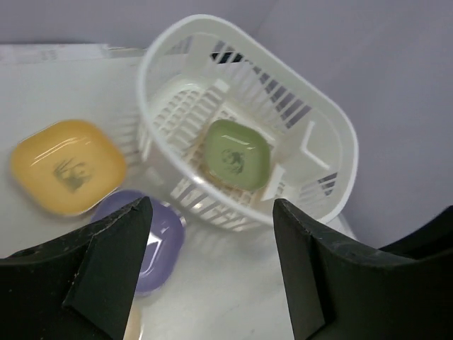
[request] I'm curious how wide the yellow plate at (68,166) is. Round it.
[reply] 14 centimeters.
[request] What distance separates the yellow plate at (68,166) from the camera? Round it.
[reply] 45 centimeters.
